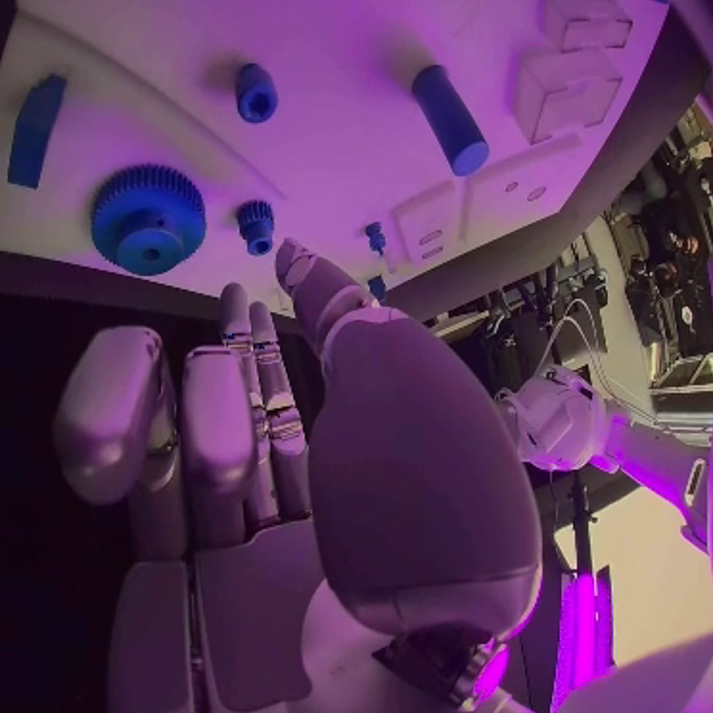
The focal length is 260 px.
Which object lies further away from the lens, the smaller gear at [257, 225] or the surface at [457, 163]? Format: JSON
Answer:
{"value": "smaller gear at [257, 225]"}
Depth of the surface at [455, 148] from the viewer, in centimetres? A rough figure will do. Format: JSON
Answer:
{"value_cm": 8}
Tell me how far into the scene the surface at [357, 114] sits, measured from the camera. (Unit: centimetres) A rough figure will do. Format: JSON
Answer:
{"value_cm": 9}
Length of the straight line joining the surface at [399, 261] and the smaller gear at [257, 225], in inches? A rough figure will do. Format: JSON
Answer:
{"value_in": 7}
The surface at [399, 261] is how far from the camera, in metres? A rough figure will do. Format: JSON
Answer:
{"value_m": 0.28}
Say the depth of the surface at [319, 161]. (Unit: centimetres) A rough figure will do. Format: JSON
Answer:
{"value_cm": 12}
